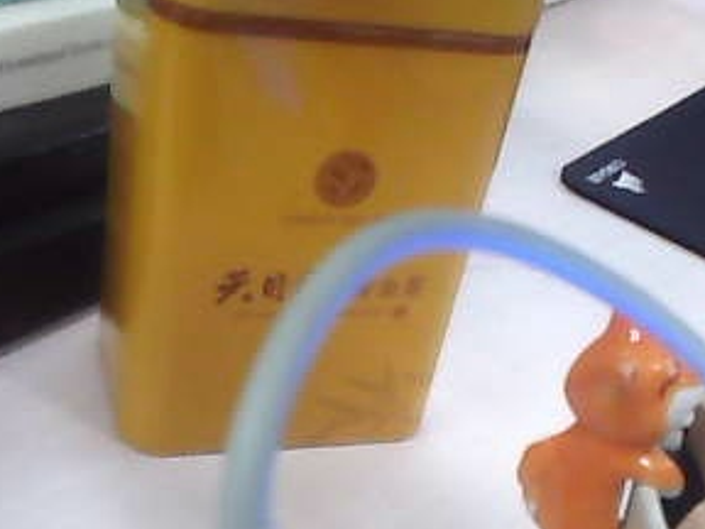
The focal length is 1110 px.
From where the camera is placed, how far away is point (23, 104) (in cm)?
32.2

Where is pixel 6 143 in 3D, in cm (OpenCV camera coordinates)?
(-9.2, -3.2, 30.5)

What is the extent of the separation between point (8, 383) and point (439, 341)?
0.114m

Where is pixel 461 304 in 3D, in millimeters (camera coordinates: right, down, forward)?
(36, 13, 367)

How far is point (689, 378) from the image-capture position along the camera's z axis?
185 millimetres

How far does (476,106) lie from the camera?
0.249 meters

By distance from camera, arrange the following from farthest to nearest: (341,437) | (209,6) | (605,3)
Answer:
(605,3) > (341,437) > (209,6)

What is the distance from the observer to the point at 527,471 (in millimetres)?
204

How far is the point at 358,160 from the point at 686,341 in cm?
9.2

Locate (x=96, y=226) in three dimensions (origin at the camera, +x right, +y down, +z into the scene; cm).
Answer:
(-7.3, -1.0, 32.1)

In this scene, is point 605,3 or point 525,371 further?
point 605,3

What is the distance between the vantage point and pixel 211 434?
28.2 centimetres

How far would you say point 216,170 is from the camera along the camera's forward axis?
24.1cm

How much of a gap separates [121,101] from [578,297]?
18.6 centimetres

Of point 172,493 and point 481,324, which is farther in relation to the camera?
point 481,324

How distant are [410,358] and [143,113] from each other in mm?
94

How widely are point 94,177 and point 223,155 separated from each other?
97 millimetres

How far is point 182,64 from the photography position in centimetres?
22.8

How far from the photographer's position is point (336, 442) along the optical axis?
0.976 feet

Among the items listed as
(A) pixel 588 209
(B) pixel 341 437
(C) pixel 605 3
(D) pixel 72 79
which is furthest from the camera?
(C) pixel 605 3

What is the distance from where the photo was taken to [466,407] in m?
0.321

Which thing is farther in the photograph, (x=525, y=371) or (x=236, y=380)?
(x=525, y=371)

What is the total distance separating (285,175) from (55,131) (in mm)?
100
